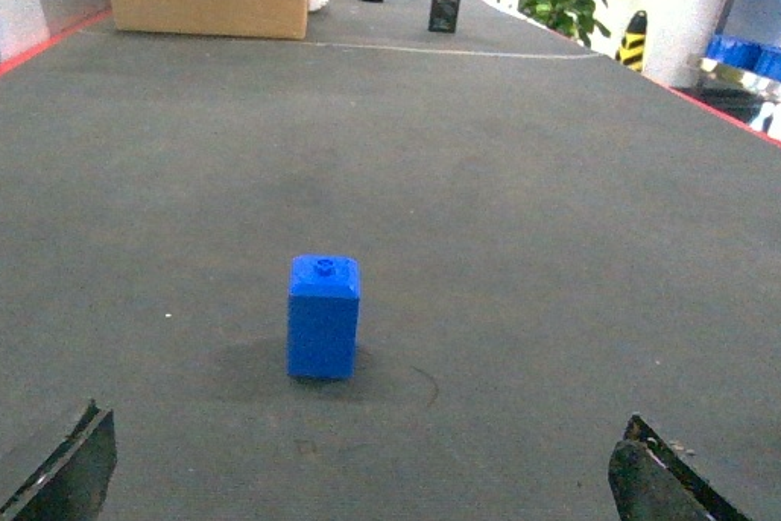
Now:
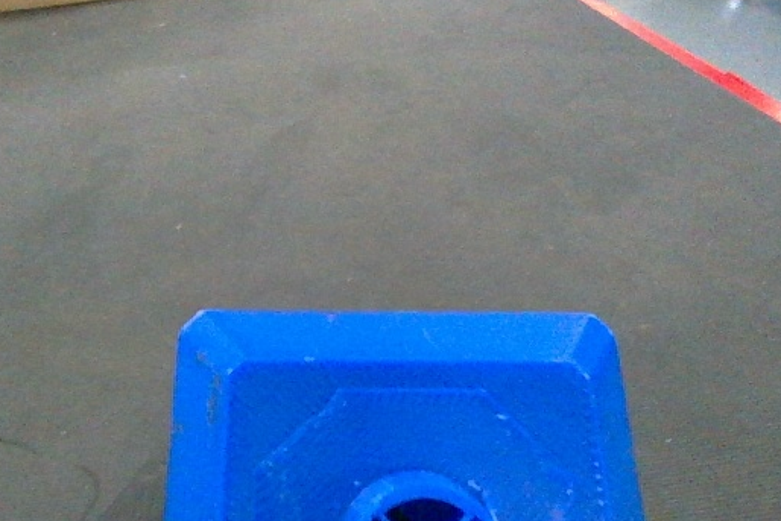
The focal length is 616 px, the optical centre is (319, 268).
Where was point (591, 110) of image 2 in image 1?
[739, 181]
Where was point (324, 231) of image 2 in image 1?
[544, 233]
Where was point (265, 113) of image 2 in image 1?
[443, 142]
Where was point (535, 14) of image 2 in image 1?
[656, 106]
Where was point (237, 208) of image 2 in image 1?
[456, 206]
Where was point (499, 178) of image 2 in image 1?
[681, 218]
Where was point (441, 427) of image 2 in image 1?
out of view
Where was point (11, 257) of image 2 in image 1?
[262, 212]
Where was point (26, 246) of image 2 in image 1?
[272, 207]
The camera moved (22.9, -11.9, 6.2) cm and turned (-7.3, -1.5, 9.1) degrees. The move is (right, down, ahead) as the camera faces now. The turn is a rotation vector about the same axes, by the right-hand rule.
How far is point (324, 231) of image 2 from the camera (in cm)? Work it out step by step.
Match in image 1: (544, 233)
Lens distortion: small
With the camera's turn undone = (544, 233) rotated by (7.3, 1.5, -9.1) degrees = (552, 115)
Disparity in x = 552 - 324 = 228 px
Pixels from centre = 552 - 319 = 233 px
Depth = (focal length × move right - pixels from centre × move ahead) / disparity = (616 × 22.9 - 233 × 6.2) / 228 = (14106.4 - 1444.6) / 228 = 12661.8 / 228 = 55.5 cm
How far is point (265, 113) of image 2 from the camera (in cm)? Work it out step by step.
Match in image 1: (443, 142)
Lens distortion: small
With the camera's turn undone = (443, 142) rotated by (7.3, 1.5, -9.1) degrees = (436, 37)
Disparity in x = 436 - 265 = 171 px
Pixels from centre = 436 - 319 = 117 px
Depth = (focal length × move right - pixels from centre × move ahead) / disparity = (616 × 22.9 - 117 × 6.2) / 171 = (14106.4 - 725.4) / 171 = 13381 / 171 = 78.3 cm
